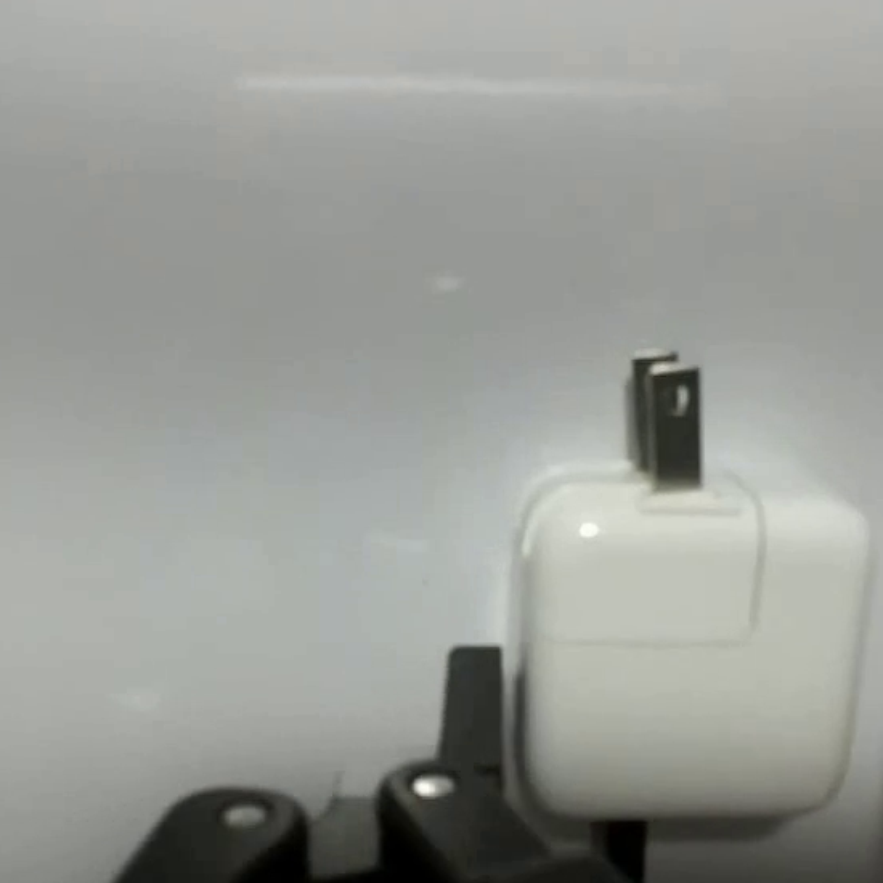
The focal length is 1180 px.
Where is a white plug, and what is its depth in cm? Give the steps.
Position in the image: (692, 575)
Endpoints: (693, 368), (693, 816)
Size in pixels = 816 - 368 = 448 px
Physical size ≈ 6.4 cm
Distance from the camera = focal length × physical size / size in pixels = 1180 × 6.4 / 448 = 16.9 cm
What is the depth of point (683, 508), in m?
0.159
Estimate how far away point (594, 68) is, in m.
0.159
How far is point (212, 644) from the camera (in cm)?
17.8
